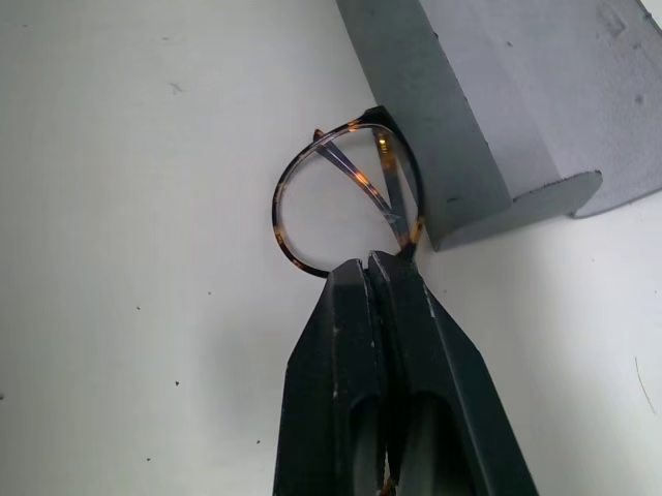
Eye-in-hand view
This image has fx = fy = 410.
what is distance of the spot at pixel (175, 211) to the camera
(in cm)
That's 12.8 cm.

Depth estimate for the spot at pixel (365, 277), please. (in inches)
I'd say 3.3 in.

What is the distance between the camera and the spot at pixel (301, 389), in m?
Close to 0.061 m.

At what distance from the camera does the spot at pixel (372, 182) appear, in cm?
It's roughly 14.2 cm from the lens.

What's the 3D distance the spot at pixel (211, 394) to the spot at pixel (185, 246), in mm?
Somewhere around 44 mm.

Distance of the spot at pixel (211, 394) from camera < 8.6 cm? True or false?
false

